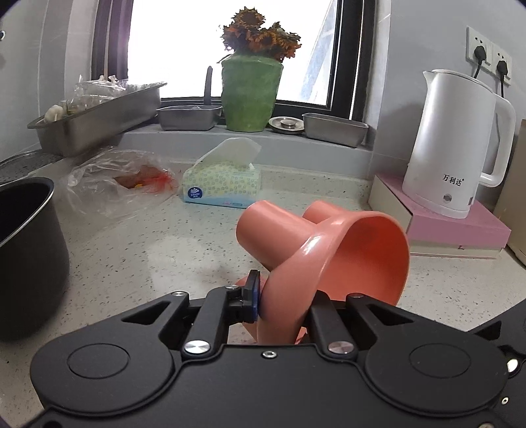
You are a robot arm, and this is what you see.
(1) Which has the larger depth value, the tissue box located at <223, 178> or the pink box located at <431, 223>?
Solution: Probably the tissue box.
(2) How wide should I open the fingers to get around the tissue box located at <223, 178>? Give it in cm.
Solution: Somewhere near 13.3 cm.
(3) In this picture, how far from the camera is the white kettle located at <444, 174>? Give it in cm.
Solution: Maybe 30.6 cm.
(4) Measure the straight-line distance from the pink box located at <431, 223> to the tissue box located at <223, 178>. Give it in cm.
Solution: I get 34.0 cm.
